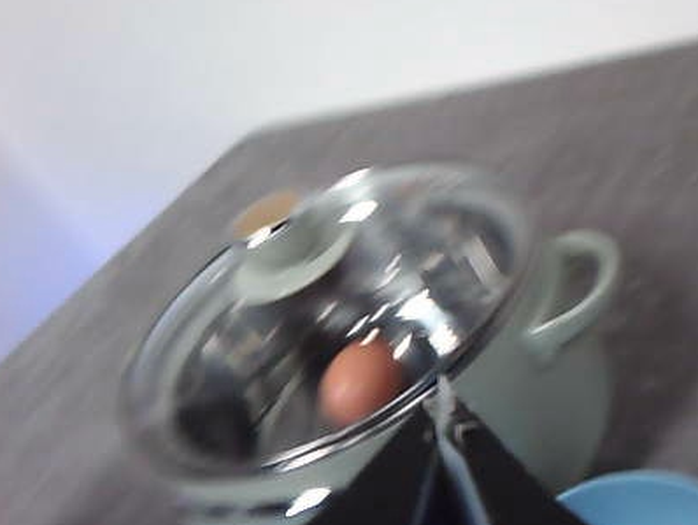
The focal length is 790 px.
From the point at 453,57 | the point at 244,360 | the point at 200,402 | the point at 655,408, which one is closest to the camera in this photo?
the point at 655,408

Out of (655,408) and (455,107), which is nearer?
(655,408)

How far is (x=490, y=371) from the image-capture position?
1.109 ft

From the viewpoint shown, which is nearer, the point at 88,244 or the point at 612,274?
the point at 612,274

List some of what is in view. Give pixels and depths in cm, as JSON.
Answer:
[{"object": "plate", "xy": [672, 524], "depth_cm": 32.9}, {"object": "lid", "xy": [327, 313], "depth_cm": 51.9}, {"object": "brown egg", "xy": [362, 383], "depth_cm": 44.2}]

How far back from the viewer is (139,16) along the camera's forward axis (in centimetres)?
108.1

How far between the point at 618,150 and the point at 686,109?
70 millimetres

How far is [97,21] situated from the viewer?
1.12 metres

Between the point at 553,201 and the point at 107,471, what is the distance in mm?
415

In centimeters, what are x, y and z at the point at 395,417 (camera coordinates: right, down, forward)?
(1.9, 6.4, 32.5)

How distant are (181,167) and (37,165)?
32.9 cm

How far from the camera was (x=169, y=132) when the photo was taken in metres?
1.21

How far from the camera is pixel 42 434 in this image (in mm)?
742

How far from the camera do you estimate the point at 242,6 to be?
0.99 m

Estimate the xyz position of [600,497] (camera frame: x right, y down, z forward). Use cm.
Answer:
(11.2, 10.5, 34.3)

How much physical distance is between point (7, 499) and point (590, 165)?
55.5 centimetres

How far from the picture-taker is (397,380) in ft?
1.49

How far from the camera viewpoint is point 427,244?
486 mm
